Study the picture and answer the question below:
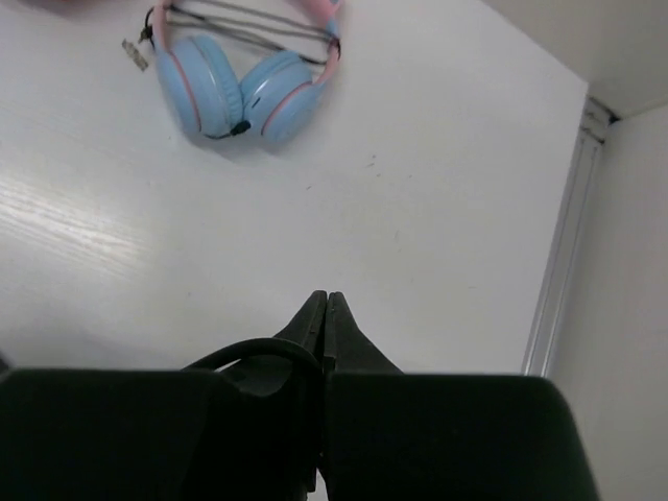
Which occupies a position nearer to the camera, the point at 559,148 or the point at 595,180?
the point at 559,148

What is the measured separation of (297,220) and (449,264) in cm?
19.7

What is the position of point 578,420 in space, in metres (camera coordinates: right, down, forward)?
(0.305, 0.224, 0.525)

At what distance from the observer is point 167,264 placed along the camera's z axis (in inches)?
14.89

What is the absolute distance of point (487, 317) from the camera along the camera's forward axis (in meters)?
0.518

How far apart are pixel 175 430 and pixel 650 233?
668 millimetres

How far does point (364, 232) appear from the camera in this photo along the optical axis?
1.508 ft

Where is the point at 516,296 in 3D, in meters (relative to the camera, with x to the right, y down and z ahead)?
(0.228, 0.065, 0.539)

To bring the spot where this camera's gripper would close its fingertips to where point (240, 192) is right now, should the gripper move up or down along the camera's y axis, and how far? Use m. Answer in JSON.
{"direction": "up", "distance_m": 0.074}

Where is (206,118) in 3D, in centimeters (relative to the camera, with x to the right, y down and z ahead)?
(-11.6, -10.9, 34.5)

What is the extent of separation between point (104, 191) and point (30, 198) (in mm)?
56

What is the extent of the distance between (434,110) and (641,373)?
1.341 ft

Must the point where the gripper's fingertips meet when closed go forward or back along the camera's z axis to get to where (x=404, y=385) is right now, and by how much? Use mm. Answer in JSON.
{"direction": "back", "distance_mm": 116}

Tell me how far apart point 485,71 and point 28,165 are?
52.8 centimetres

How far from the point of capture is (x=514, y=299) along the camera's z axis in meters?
0.537

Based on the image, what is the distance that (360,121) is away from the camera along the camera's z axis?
0.468 meters

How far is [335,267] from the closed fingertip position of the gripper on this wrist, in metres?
0.294

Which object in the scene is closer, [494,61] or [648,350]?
[648,350]

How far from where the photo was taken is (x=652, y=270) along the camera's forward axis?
0.525m

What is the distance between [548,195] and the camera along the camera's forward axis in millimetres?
575

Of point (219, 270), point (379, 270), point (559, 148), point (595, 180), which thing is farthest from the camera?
point (595, 180)

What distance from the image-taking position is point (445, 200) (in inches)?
19.90

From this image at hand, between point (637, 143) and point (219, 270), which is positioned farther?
point (637, 143)

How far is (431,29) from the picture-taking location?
20.34 inches

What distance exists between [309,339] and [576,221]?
0.616 meters

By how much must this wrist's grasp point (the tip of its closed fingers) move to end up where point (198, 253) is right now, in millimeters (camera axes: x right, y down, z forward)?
(-132, -14, 241)

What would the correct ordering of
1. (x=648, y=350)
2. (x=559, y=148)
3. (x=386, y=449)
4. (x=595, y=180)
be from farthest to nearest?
(x=595, y=180) > (x=559, y=148) > (x=648, y=350) > (x=386, y=449)
